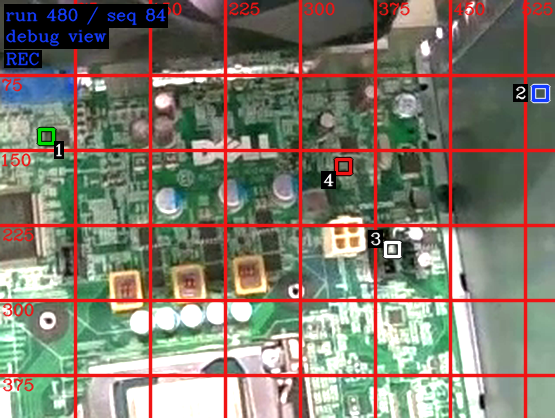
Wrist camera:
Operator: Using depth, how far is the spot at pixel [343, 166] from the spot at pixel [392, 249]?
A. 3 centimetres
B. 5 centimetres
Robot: A
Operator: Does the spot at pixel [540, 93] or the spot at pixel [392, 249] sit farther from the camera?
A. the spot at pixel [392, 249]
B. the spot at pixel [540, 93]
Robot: A
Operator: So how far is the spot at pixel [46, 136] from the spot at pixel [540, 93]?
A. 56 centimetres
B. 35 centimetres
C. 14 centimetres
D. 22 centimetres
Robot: C
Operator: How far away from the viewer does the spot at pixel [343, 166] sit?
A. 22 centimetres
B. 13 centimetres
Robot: A
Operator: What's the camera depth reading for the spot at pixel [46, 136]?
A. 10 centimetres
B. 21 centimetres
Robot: B
